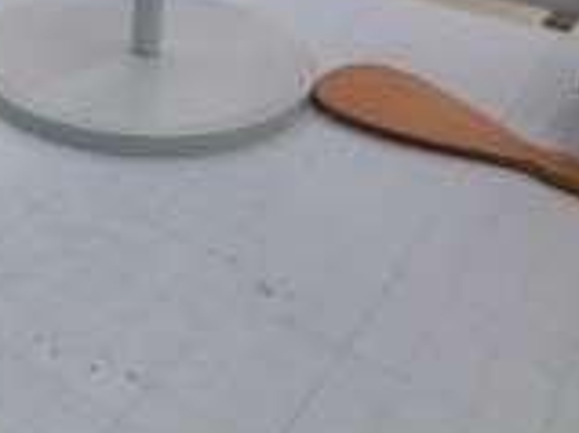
Depth estimate for the surface at column 264, row 107, please. Measure in millimeters. Answer: 439 mm
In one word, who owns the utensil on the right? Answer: Unknown
Hey, which is nearer the camera, the spatula near column 435, row 118 or the surface at column 63, row 343? Answer: the surface at column 63, row 343
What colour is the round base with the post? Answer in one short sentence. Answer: The round base is a pale grey-white.
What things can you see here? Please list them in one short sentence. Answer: I can see a wooden utensil and a round base with a post, both on a pale surface with faint grid lines.
The spatula near column 435, row 118 is how far from the surface at column 81, row 234? Measure in millimeters. Answer: 222 mm
What's the distance from my viewpoint to the surface at column 151, row 169? Measure in millimeters. Answer: 394 mm
